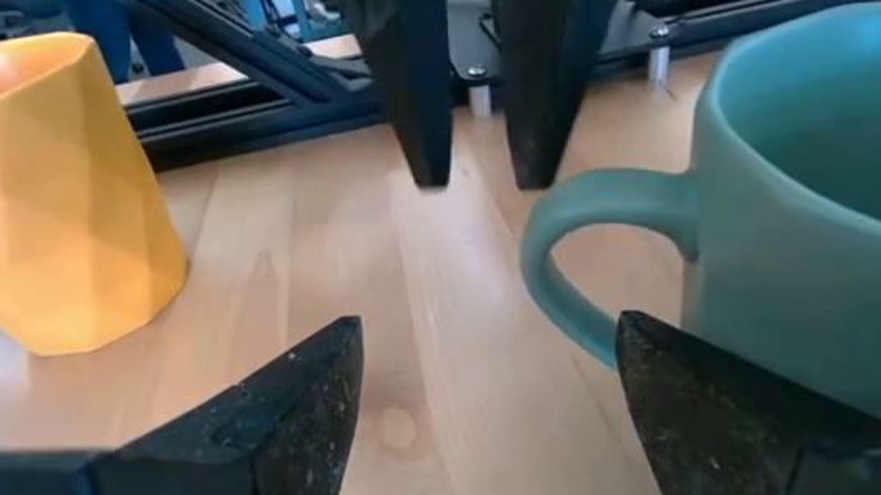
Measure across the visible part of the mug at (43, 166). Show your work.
Physical size ≈ 12.1 cm
Edges: (43, 35), (43, 354)
Size in the image = 354 - 35 = 319 px
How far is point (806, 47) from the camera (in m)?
0.106
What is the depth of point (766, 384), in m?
0.076
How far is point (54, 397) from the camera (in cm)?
19.5
